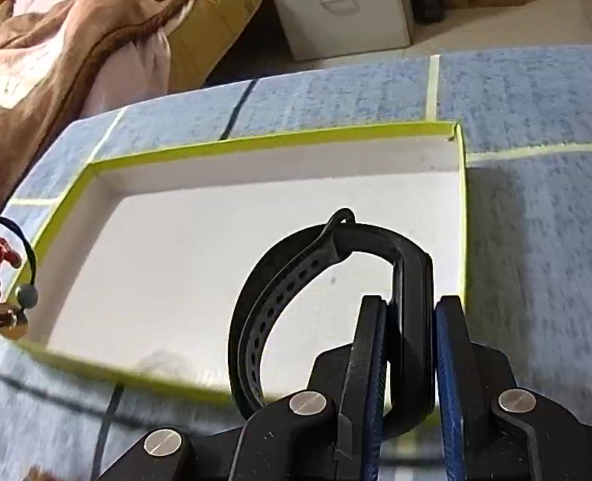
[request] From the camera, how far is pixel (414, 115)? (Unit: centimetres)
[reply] Close to 29.0 centimetres.
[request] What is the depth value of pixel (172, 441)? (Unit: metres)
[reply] That's 0.071 metres.
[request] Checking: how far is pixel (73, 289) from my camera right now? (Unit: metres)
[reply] I'd say 0.302 metres.
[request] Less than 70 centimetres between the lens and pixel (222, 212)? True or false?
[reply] True.
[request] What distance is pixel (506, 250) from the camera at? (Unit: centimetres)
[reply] Pixel (506, 250) sits about 20.8 centimetres away.
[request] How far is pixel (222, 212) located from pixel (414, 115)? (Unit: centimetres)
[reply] approx 13.7 centimetres
